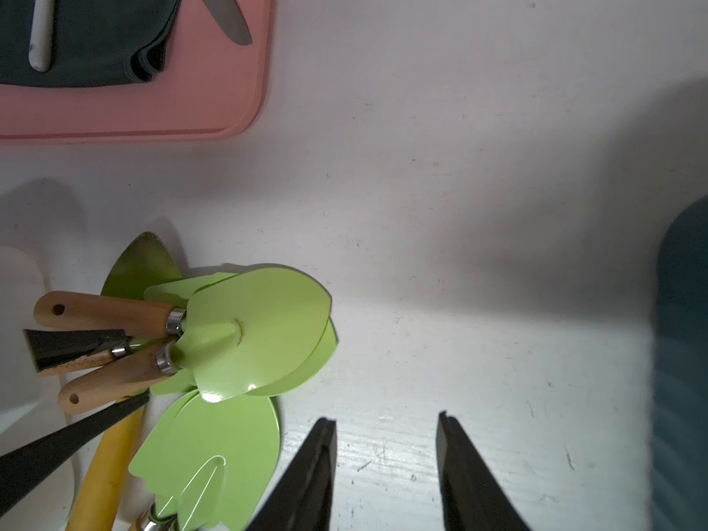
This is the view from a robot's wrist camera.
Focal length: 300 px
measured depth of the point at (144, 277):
23.1 cm
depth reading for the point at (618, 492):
15.0 cm
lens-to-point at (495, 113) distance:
18.2 cm
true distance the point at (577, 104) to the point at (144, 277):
31.0 cm
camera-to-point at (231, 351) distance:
20.3 cm
